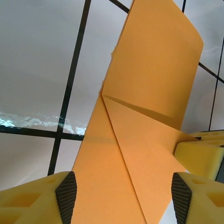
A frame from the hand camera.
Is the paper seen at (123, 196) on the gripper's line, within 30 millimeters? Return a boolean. false
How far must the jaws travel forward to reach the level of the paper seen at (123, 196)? 3.7 centimeters
